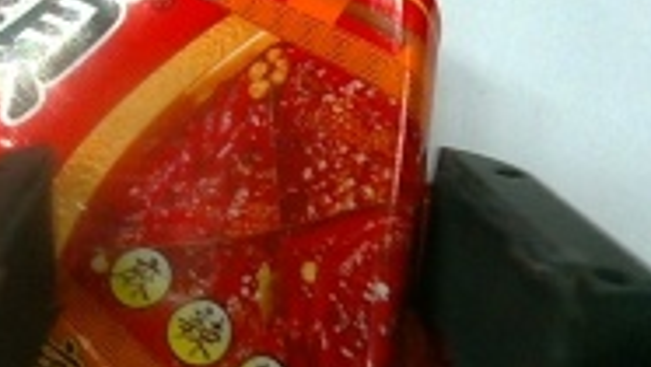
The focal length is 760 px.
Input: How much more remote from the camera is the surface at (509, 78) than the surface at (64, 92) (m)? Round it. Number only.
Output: 0.03
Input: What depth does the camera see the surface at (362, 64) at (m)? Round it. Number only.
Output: 0.09
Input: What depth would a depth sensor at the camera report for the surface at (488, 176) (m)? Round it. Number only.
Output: 0.09
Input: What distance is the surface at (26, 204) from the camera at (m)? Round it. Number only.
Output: 0.08
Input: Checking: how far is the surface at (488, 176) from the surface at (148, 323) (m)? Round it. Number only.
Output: 0.04
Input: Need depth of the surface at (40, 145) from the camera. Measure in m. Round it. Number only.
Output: 0.09
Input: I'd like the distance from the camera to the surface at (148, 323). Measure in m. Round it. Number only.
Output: 0.09
